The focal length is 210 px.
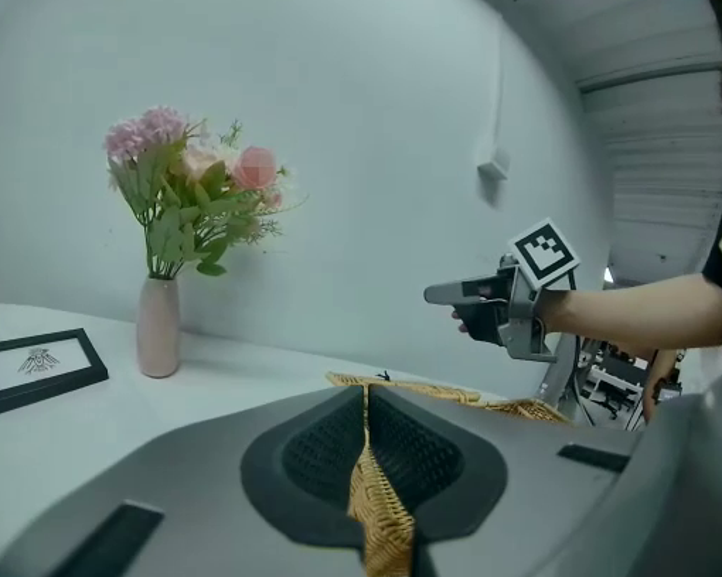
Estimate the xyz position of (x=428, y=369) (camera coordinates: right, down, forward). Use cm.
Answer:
(18.9, 23.1, 56.8)

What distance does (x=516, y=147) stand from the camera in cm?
54.7

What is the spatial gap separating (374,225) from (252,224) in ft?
0.813

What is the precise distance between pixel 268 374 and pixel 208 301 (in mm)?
172

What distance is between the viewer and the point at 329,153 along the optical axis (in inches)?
14.51

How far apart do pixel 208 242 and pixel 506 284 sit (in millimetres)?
373

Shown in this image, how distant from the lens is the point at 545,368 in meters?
0.952

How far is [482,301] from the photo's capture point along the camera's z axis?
24.9cm

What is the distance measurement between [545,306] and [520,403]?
15.5cm

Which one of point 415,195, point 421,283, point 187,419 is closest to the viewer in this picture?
point 187,419

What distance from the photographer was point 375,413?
0.099 meters

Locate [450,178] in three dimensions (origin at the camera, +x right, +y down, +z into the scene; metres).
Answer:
(0.225, -0.276, 0.476)

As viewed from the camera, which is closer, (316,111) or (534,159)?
(316,111)

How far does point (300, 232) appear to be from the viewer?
15.09 inches

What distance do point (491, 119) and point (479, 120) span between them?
0.071m

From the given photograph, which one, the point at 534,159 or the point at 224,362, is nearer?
the point at 224,362

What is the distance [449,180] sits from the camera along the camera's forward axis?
1.558ft

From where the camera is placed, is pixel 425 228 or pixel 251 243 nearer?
pixel 251 243

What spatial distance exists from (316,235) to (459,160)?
41.9 cm

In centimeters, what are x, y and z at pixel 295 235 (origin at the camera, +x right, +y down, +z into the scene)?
(-12.2, -9.8, 38.1)

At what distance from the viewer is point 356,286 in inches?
17.45

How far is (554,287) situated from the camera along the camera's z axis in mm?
200

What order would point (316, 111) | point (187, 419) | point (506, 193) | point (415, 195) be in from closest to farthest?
point (187, 419) < point (316, 111) < point (415, 195) < point (506, 193)
